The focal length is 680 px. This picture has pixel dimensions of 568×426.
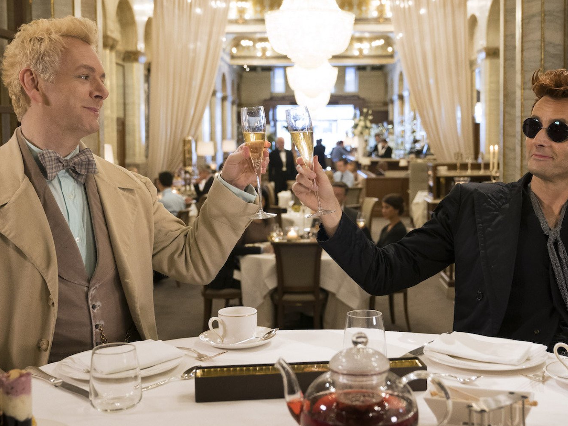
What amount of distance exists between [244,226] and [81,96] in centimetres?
64

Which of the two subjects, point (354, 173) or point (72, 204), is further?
point (354, 173)

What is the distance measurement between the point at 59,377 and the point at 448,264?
4.41 ft

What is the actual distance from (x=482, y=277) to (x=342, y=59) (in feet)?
76.1

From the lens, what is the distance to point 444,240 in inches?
92.8

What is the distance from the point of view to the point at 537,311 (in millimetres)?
2116

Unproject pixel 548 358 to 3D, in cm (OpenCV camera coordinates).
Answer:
(63, 35, 161)

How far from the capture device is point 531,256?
2.17 m

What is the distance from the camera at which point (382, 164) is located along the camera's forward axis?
1548 centimetres

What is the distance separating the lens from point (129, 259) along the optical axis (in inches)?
83.6

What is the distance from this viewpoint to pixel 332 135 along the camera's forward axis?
3050 cm

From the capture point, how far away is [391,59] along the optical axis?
80.3 ft

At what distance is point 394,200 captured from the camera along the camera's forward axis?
6013 millimetres

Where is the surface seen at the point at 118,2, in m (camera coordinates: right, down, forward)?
(-2.87, -3.66, 11.93)

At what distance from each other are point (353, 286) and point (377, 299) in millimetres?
2022

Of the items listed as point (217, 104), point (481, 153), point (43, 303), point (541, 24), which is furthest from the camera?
point (217, 104)

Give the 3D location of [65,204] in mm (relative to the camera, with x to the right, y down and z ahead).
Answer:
(-663, -28, 2120)

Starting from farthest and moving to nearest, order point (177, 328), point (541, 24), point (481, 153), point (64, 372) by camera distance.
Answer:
point (481, 153)
point (177, 328)
point (541, 24)
point (64, 372)

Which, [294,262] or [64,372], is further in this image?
[294,262]

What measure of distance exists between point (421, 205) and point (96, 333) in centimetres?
814

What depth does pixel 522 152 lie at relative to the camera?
4827mm

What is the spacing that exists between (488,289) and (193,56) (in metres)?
10.2

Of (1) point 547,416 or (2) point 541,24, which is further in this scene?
(2) point 541,24
